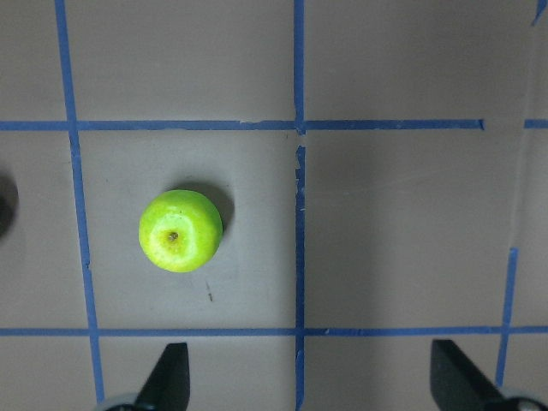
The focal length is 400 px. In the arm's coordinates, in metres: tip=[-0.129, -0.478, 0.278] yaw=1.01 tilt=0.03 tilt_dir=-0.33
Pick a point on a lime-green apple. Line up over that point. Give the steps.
Lime-green apple: at (180, 224)
Where the gripper would land: (287, 222)
Offset right in the image ≈ -0.103 m
Offset up in the image ≈ 0.011 m
Image right, in the arm's axes = (cos(yaw), sin(yaw)) = (cos(1.01), sin(1.01)) = (0.532, 0.847)
Image up, in the arm's axes = (-sin(yaw), cos(yaw)) = (-0.847, 0.532)
Move = offset right × image right + offset up × image up = -0.103 × (0.532, 0.847) + 0.011 × (-0.847, 0.532) = (-0.064, -0.081) m
Target = tip + move = (-0.129, -0.478) + (-0.064, -0.081) = (-0.193, -0.559) m
Distance to move = √((-0.064)² + (-0.081)²) = 0.103 m
Lined up before moving (within 0.02 m)? 0.103 ≥ 0.02, so no
